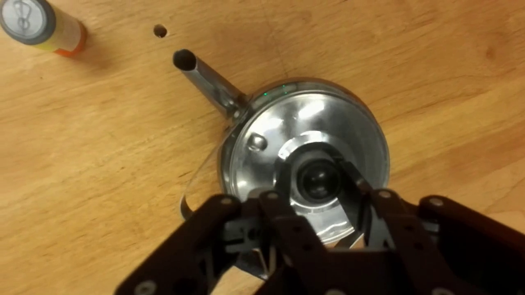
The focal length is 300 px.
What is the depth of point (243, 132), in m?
0.168
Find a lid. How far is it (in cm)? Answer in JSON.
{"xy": [310, 123], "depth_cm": 17.1}
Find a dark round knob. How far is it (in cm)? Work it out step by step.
Pixel: (318, 173)
Edge pixels: (297, 180), (340, 180)
Apparent size = 340 − 297 = 43 px
True size ≈ 2.3 cm
Depth = focal length × true size ÷ apparent size = 300 × 2.3 ÷ 43 = 16.0 cm
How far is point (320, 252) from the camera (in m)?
0.085
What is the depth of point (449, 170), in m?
0.283
